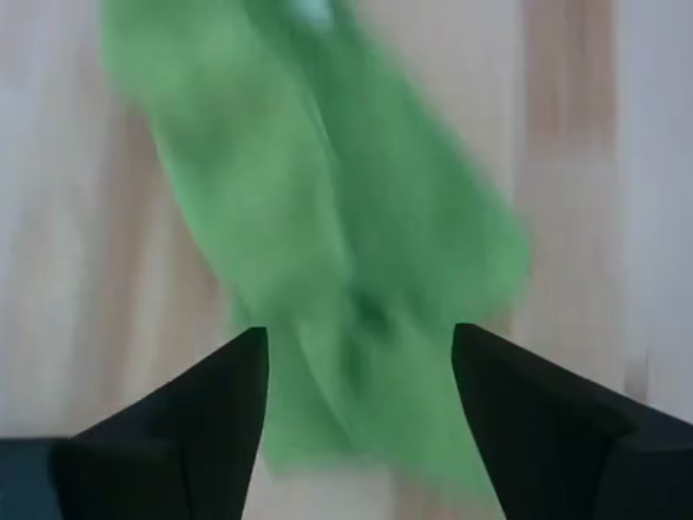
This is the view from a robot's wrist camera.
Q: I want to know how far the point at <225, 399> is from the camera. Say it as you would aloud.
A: Three inches.
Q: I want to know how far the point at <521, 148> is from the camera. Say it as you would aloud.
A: Nine inches.
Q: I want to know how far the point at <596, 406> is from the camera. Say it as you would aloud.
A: Three inches.
